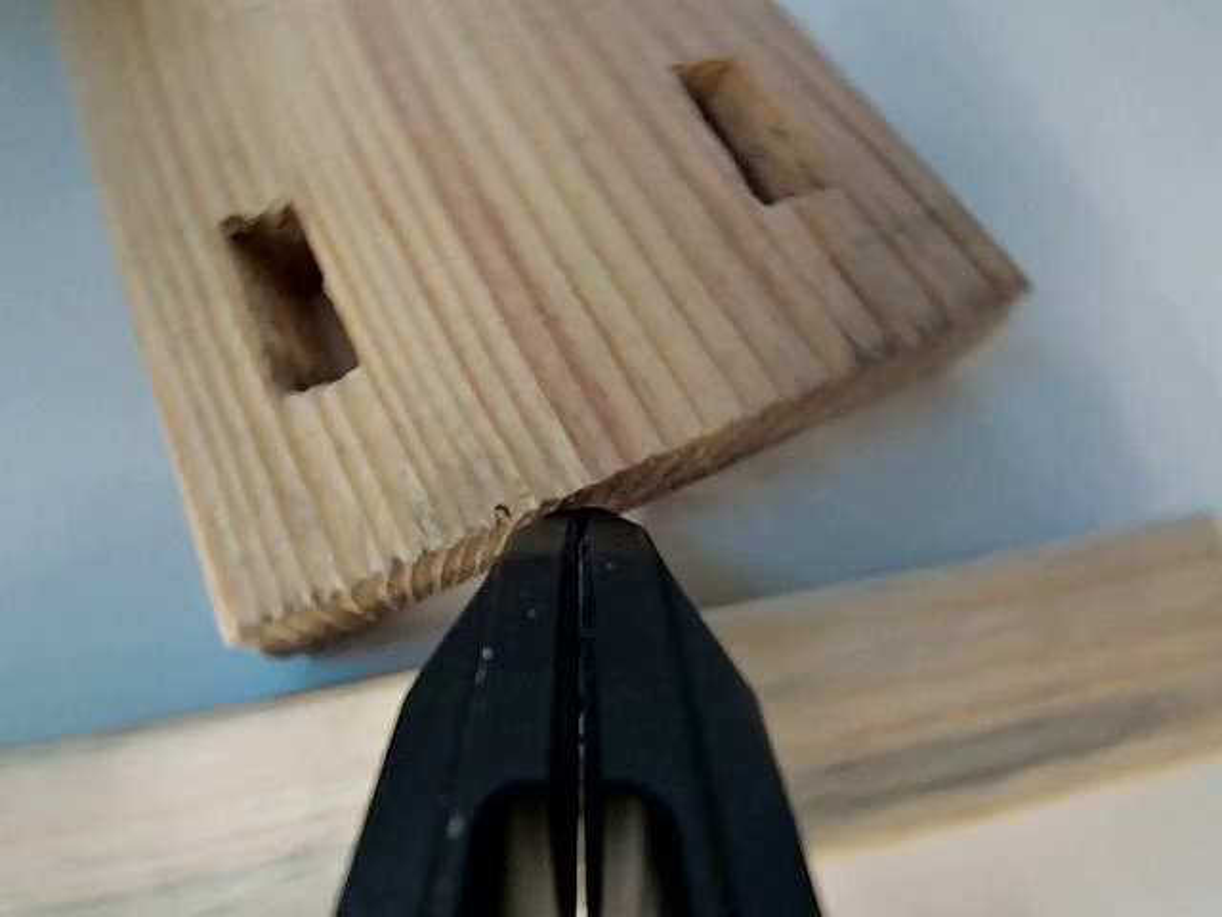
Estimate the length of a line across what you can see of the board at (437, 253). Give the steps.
Real size ≈ 14.4 cm
Edge pixels: (139, 336), (888, 128)
Apparent size = √((888 − 139)² + (336 − 128)²) = 777 px
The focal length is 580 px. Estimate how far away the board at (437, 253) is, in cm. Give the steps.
Distance from the camera = focal length × real size / apparent size = 580 × 14.4 / 777 = 10.7 cm
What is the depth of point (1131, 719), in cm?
8.4
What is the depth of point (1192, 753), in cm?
8.4
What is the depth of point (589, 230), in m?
0.104
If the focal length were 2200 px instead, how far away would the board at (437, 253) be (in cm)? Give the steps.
Distance from the camera = focal length × real size / apparent size = 2200 × 14.4 / 777 = 40.8 cm
